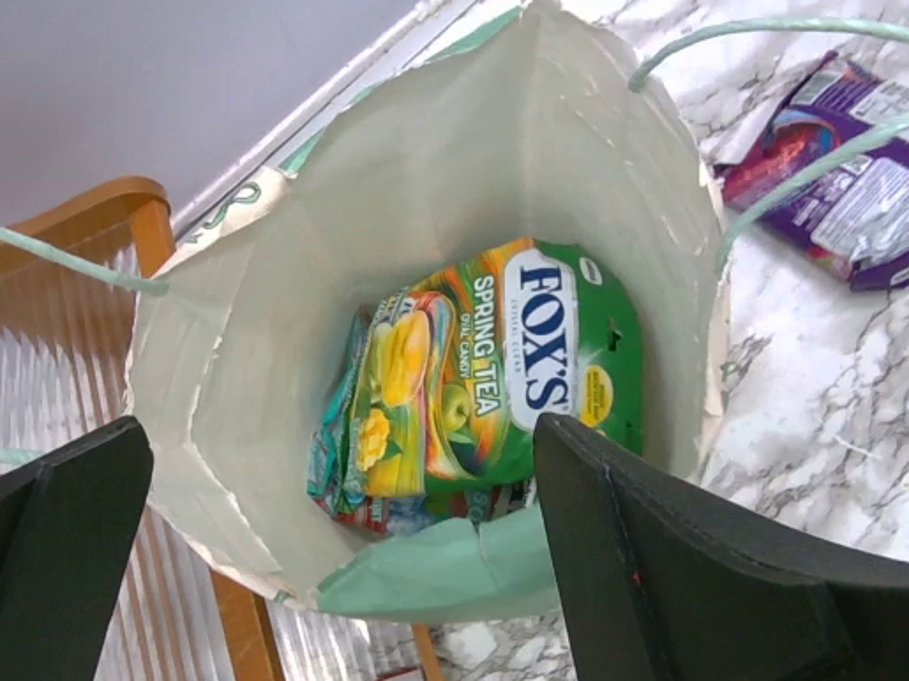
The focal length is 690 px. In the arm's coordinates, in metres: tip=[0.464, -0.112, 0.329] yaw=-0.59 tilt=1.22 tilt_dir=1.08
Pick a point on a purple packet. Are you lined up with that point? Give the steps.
Purple packet: at (858, 219)
Going straight down, the gripper lands at: (465, 512)
Error right in the image ≈ 0.223 m
Error up in the image ≈ 0.160 m
Image right, in the arm's axes = (cos(yaw), sin(yaw)) = (cos(-0.59), sin(-0.59)) = (0.831, -0.556)
Image up, in the arm's axes = (-sin(yaw), cos(yaw)) = (0.556, 0.831)
Move = error right × image right + error up × image up = 0.223 × (0.831, -0.556) + 0.160 × (0.556, 0.831) = (0.274, 0.009) m
Goal = tip + move = (0.464, -0.112) + (0.274, 0.009) = (0.738, -0.103) m
Distance to move = √(0.274² + 0.009²) = 0.274 m
Lined up (within 0.02 m)? 0.274 ≥ 0.02, so no
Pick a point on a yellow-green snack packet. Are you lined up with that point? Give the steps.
Yellow-green snack packet: at (518, 334)
Going straight down, the gripper lands at: (465, 512)
Error right in the image ≈ 0.032 m
Error up in the image ≈ 0.077 m
Image right, in the arm's axes = (cos(yaw), sin(yaw)) = (cos(-0.59), sin(-0.59)) = (0.831, -0.556)
Image up, in the arm's axes = (-sin(yaw), cos(yaw)) = (0.556, 0.831)
Move = error right × image right + error up × image up = 0.032 × (0.831, -0.556) + 0.077 × (0.556, 0.831) = (0.069, 0.046) m
Goal = tip + move = (0.464, -0.112) + (0.069, 0.046) = (0.533, -0.066) m
Distance to move = √(0.069² + 0.046²) = 0.083 m
Lined up (within 0.02 m)? 0.083 ≥ 0.02, so no
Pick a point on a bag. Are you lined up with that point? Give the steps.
Bag: at (518, 136)
Going straight down, the gripper lands at: (465, 512)
Error right in the image ≈ 0.040 m
Error up in the image ≈ 0.161 m
Image right, in the arm's axes = (cos(yaw), sin(yaw)) = (cos(-0.59), sin(-0.59)) = (0.831, -0.556)
Image up, in the arm's axes = (-sin(yaw), cos(yaw)) = (0.556, 0.831)
Move = error right × image right + error up × image up = 0.040 × (0.831, -0.556) + 0.161 × (0.556, 0.831) = (0.123, 0.112) m
Goal = tip + move = (0.464, -0.112) + (0.123, 0.112) = (0.587, 0.000) m
Distance to move = √(0.123² + 0.112²) = 0.166 m
Lined up (within 0.02 m)? 0.166 ≥ 0.02, so no
